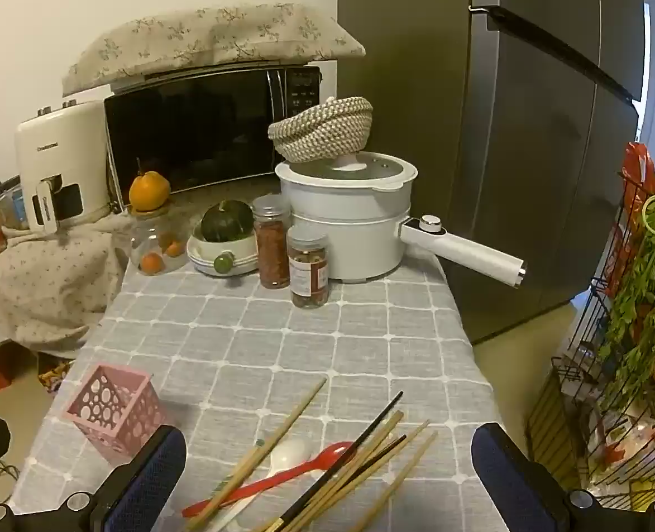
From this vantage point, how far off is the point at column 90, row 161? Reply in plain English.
About 61.8 centimetres from the camera.
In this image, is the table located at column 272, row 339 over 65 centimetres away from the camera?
no
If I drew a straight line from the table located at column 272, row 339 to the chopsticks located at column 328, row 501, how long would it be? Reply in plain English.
~24.4 centimetres
